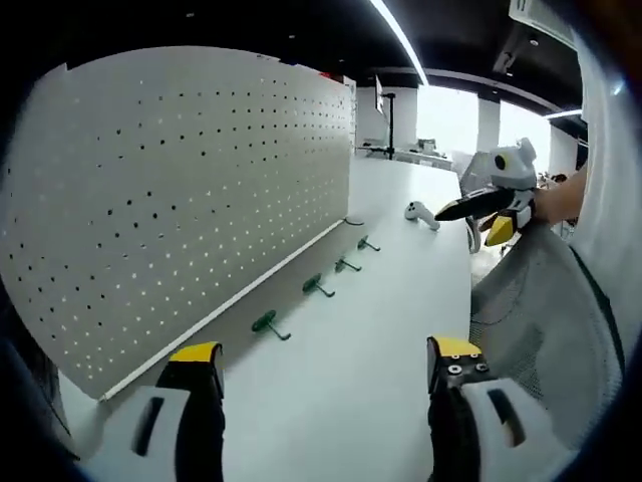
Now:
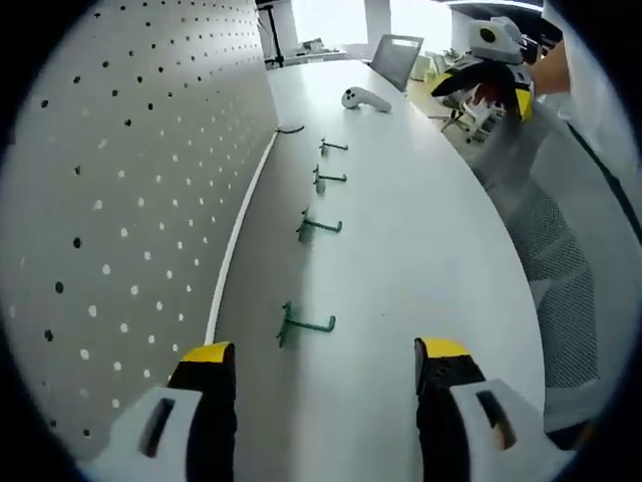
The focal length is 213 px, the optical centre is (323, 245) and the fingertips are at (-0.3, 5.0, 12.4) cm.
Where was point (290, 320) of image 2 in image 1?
[268, 323]
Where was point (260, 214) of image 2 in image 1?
[282, 276]
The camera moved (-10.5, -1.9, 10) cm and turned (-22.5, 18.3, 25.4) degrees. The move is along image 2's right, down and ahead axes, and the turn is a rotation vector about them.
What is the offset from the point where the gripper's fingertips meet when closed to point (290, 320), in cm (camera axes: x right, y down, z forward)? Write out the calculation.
Same point in image 1: (268, 323)
Lens distortion: small
Without the rotation = (268, 323) rotated by (22.5, -18.3, -25.4) degrees = (220, 273)
Parallax in x = 220 − 290 = -70 px
Pixels from centre = 220 − 323 = -103 px
Depth = (focal length × move right − pixels from centre × move ahead) / parallax = (213 × (-10.5) − (-103) × 10) / (-70) = (-2236.5 − (-1030)) / (-70) = -1206.5 / (-70) = 17.2 cm
Right of the camera ≈ -2.9 cm
Down from the camera ≈ 6.4 cm
Offset = (right, down, depth) − fingertips = (-2.9, 6.4, 17.2) − (-0.3, 5.0, 12.4) = (-2.6, 1.4, 4.8) cm
If I closed now, would that point be between the fingertips? no
